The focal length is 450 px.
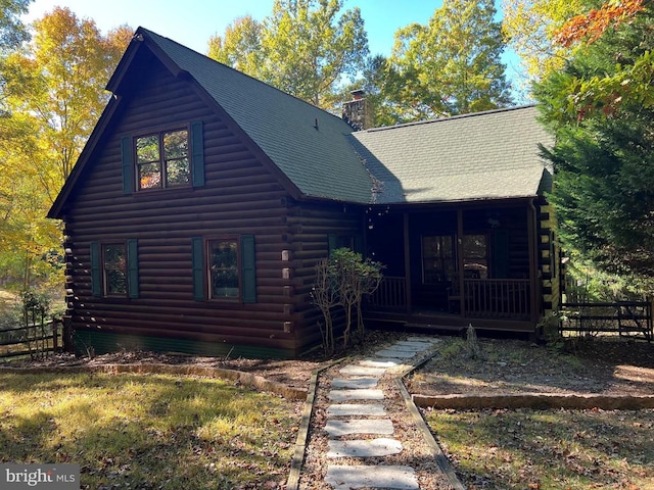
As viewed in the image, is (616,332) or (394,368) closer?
(394,368)

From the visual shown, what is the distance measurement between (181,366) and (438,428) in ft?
17.4

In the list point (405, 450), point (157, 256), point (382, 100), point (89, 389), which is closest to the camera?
point (405, 450)

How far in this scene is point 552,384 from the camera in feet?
24.3

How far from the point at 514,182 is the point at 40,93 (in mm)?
16908

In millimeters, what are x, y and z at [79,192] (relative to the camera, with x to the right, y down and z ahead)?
(-7161, -1521, 13125)

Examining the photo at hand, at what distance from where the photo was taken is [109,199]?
1265cm

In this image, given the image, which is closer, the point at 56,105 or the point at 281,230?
the point at 281,230

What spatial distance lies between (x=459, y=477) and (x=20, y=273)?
30.3 m

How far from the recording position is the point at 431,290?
523 inches

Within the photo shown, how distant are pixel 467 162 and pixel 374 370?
7505 millimetres

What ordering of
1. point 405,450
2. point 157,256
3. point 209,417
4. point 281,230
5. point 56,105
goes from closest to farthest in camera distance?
point 405,450
point 209,417
point 281,230
point 157,256
point 56,105

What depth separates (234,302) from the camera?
1067 cm

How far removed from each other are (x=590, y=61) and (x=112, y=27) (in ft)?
77.7

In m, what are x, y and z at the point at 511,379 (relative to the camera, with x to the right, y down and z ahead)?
(3.14, 2.29, 7.74)

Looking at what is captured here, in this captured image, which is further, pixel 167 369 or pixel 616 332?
pixel 616 332

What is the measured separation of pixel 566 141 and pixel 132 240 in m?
10.8

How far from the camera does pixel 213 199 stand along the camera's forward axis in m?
10.9

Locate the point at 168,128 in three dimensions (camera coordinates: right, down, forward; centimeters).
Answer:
(-403, -297, 1153)

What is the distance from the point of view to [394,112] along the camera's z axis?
30422 millimetres

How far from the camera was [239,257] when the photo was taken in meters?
10.5

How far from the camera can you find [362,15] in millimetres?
31406

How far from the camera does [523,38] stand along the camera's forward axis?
2389 cm
